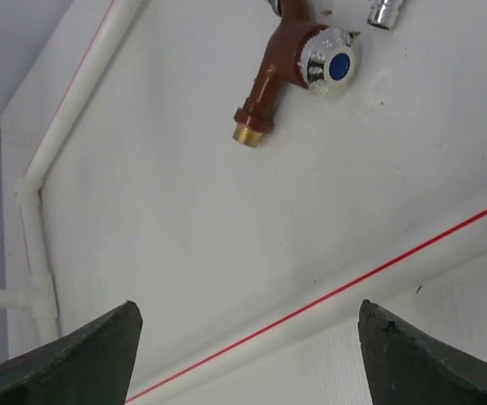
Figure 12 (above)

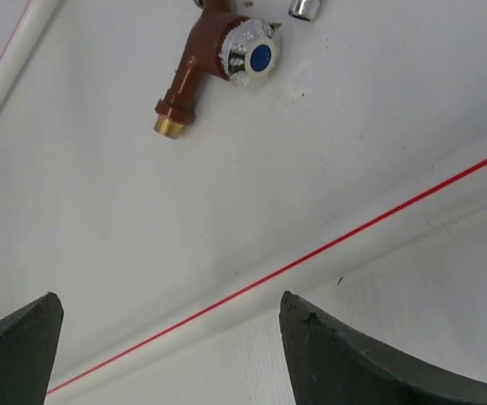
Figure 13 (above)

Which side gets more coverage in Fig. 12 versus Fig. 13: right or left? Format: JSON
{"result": "left"}
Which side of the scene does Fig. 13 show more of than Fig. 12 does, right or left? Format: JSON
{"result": "right"}
